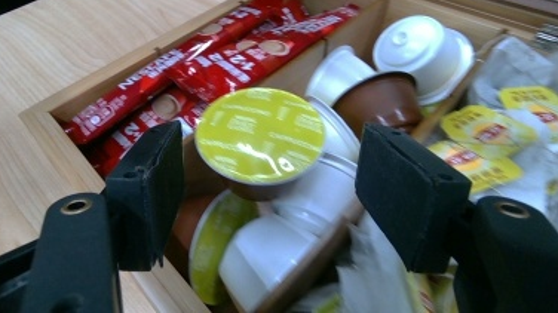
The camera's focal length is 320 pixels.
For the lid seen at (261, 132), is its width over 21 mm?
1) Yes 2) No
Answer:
1)
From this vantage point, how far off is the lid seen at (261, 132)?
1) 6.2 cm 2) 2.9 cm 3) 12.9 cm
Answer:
3)
